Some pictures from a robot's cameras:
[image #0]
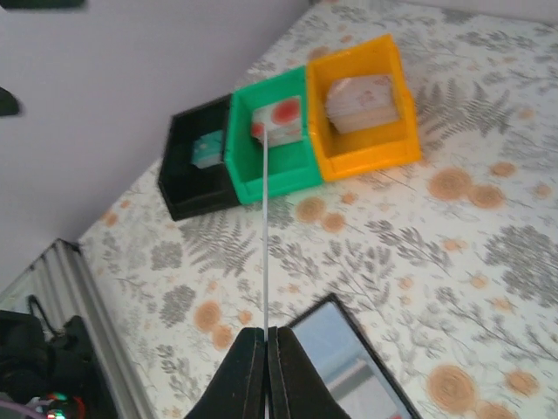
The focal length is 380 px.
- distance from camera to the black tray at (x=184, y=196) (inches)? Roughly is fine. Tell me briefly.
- Estimated at 23 in.
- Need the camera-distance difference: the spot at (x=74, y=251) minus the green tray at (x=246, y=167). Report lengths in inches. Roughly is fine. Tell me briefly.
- The gap is 7 in.
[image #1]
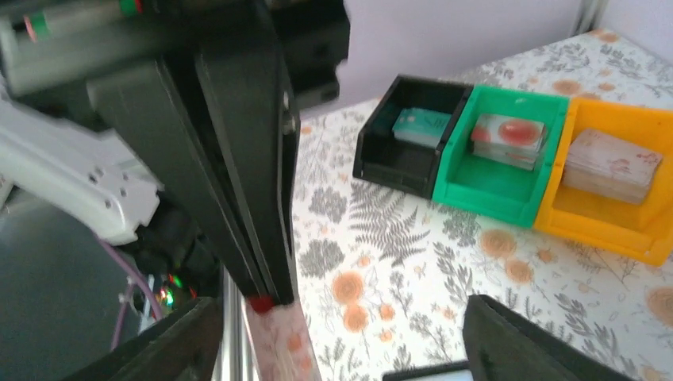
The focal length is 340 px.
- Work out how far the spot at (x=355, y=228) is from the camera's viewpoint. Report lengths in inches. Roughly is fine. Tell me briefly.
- The camera is 19 in from the spot at (x=355, y=228).
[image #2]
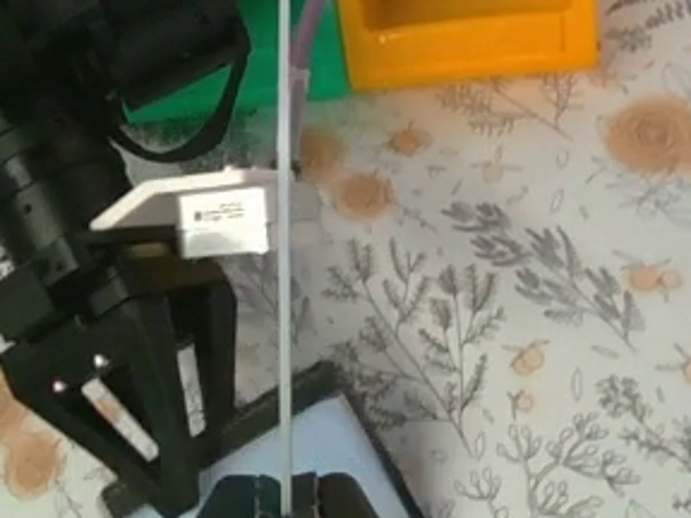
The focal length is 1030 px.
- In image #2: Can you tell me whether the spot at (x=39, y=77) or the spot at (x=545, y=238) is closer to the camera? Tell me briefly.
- The closer one is the spot at (x=39, y=77).
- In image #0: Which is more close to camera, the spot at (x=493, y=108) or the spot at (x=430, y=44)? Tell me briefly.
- The spot at (x=493, y=108).
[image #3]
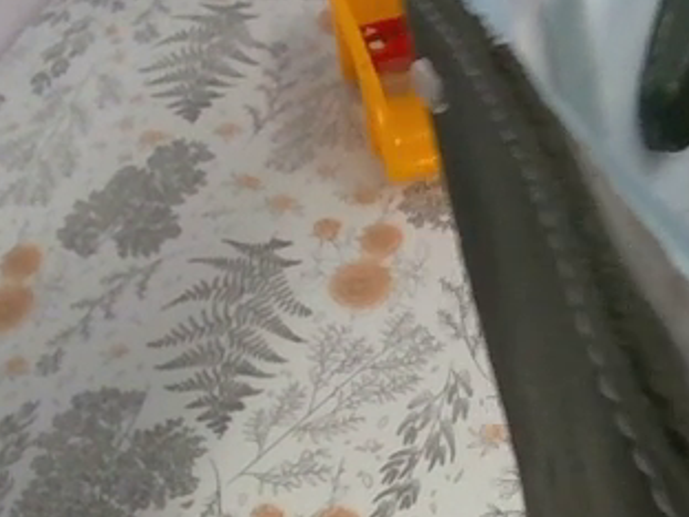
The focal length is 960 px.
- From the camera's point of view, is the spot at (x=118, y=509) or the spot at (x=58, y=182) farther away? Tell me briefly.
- the spot at (x=58, y=182)
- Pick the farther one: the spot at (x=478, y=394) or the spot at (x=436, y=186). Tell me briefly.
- The spot at (x=436, y=186) is the farther one.
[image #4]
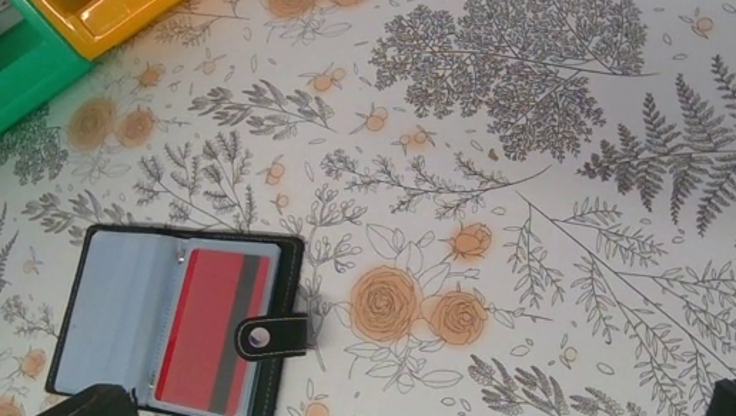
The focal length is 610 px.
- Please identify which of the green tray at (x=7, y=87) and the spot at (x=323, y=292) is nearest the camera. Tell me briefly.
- The spot at (x=323, y=292) is nearer.
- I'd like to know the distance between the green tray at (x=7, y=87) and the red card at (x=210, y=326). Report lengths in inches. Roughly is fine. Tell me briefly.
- ~9 in
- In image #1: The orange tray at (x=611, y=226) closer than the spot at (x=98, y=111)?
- No.
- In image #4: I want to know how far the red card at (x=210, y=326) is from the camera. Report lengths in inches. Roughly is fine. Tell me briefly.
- 14 in.
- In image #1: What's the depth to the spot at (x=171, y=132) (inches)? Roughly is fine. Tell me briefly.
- Its depth is about 3 in.
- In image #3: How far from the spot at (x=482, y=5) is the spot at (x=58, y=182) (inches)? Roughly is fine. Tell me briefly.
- Roughly 26 in in a straight line.
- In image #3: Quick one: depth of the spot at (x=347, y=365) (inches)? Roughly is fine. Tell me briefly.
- The camera is 23 in from the spot at (x=347, y=365).
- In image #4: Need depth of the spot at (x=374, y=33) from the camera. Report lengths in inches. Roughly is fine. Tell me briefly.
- The depth is 15 in.
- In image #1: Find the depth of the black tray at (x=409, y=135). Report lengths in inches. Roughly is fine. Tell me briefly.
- 21 in from the camera.
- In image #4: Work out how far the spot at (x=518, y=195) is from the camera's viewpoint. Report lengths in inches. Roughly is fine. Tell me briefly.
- 12 in, roughly.
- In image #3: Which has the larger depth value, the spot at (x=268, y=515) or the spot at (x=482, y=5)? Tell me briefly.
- The spot at (x=268, y=515) is farther.
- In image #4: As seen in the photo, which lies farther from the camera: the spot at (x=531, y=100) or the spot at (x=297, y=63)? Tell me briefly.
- The farther one is the spot at (x=297, y=63).
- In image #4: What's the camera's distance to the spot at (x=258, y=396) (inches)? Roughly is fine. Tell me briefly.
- Roughly 13 in.
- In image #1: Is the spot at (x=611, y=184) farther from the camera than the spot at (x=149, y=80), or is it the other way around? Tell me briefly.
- It's the spot at (x=611, y=184).
